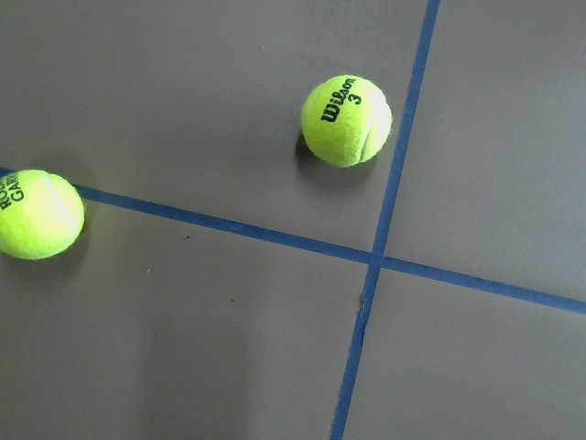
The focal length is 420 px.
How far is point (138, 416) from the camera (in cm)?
35.0
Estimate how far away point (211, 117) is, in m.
0.364
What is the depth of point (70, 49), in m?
0.367
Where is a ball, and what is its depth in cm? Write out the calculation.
Pixel: (41, 206)
Endpoints: (42, 170), (42, 258)
Size in the image = 258 - 170 = 88 px
Real size: about 6.5 cm
Distance from the camera = focal length * real size / size in the image = 420 * 6.5 / 88 = 31.0 cm
